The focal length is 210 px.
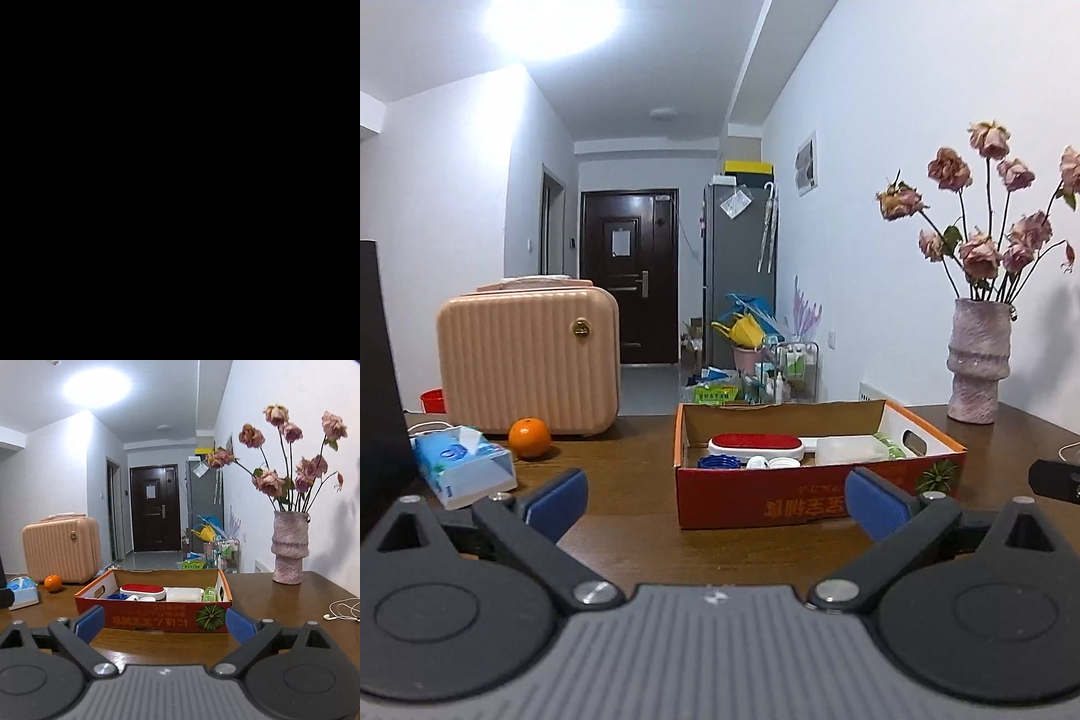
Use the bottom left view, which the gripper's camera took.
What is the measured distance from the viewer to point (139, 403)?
2682 mm

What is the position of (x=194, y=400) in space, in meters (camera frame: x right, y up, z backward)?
(0.276, 2.222, -2.722)

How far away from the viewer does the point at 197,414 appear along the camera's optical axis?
292.7 centimetres

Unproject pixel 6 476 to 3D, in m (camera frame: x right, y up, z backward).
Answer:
(-3.167, 1.296, -2.688)

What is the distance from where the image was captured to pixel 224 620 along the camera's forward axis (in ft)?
1.21

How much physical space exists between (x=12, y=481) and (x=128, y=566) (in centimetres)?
281.7

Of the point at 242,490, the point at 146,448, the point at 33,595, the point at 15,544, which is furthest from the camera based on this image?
the point at 146,448

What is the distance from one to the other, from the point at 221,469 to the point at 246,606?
2.93 meters

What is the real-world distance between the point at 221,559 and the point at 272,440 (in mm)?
1389

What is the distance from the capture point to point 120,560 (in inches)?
163.82

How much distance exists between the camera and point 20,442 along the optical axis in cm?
251.6

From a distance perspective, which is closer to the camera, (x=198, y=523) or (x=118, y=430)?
(x=198, y=523)

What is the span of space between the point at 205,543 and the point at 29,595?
258.4cm

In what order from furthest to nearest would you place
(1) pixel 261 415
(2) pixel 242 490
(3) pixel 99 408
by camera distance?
(3) pixel 99 408
(2) pixel 242 490
(1) pixel 261 415

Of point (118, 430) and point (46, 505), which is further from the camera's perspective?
point (118, 430)

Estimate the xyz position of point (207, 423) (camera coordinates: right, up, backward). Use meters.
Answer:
(0.519, 2.098, -3.249)

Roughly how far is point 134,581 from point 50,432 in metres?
3.43

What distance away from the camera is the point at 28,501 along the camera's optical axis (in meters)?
2.75

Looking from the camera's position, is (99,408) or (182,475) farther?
(182,475)

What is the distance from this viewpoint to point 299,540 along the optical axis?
57.5 cm

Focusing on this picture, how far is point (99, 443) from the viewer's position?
10.278ft

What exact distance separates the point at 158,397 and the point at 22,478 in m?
2.62

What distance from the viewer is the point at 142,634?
375mm
